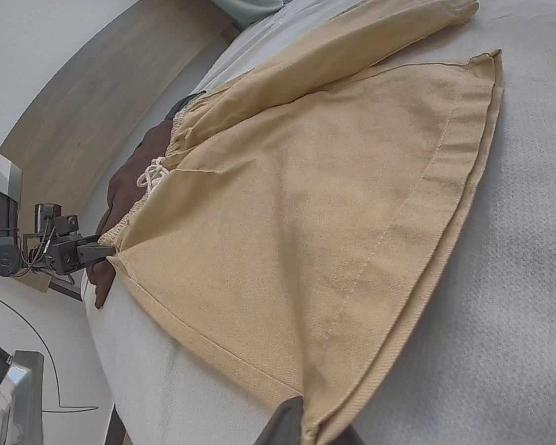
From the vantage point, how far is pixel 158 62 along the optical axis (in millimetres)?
1001

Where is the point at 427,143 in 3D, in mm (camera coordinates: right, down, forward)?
(77, -45, 122)

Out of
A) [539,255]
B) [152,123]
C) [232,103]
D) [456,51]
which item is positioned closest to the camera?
[539,255]

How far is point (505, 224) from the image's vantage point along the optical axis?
81 millimetres

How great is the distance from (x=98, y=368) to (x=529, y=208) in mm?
1324

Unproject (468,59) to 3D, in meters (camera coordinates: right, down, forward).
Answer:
(0.129, -0.122, 0.139)

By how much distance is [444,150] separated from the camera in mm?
110

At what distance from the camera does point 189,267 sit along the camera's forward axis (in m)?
0.212

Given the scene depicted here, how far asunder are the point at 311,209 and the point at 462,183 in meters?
0.078

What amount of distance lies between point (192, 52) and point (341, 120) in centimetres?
124.6

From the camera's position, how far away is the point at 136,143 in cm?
95.9

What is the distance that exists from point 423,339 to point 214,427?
134 mm

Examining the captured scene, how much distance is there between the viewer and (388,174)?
12.8 cm

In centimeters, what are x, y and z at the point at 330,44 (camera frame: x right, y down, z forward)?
(4.2, -16.2, 20.8)

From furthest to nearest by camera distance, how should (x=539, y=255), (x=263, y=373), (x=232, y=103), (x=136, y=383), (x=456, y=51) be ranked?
(x=232, y=103), (x=136, y=383), (x=456, y=51), (x=263, y=373), (x=539, y=255)

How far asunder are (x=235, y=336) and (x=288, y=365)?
0.043m

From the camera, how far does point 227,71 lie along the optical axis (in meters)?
0.653

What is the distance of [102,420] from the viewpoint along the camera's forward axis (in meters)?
0.820

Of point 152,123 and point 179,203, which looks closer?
point 179,203

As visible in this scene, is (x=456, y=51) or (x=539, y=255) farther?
(x=456, y=51)

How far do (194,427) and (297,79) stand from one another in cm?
29.5

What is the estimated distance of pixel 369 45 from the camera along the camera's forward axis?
7.69 inches

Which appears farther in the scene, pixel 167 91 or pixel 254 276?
pixel 167 91
